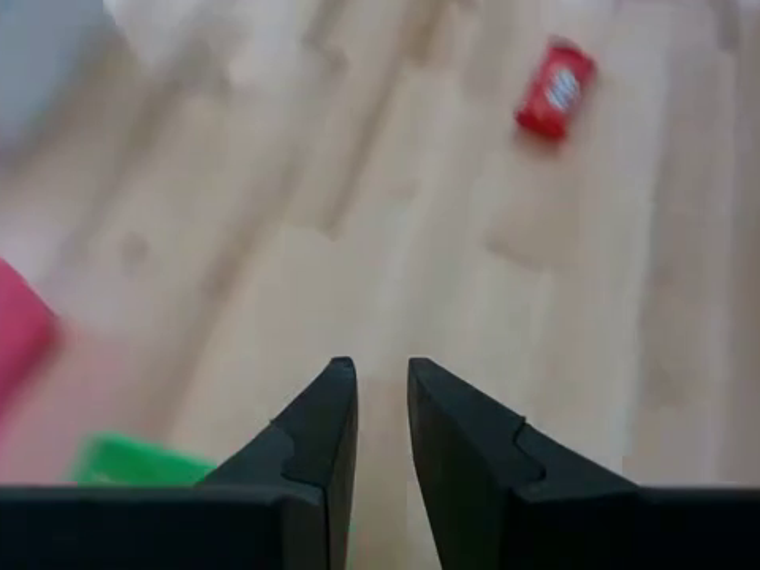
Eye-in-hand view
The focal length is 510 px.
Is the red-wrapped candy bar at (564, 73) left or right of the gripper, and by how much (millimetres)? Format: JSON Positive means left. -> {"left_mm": -142}
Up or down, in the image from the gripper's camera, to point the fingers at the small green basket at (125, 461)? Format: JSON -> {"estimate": "down"}
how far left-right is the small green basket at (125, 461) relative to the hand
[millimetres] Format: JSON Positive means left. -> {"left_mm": 101}
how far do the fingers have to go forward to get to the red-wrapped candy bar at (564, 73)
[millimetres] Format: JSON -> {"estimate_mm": 275}
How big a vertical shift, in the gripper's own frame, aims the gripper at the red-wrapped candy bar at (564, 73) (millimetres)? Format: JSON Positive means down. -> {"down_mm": -75}
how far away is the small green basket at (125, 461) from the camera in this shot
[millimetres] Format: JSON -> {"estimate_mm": 220}
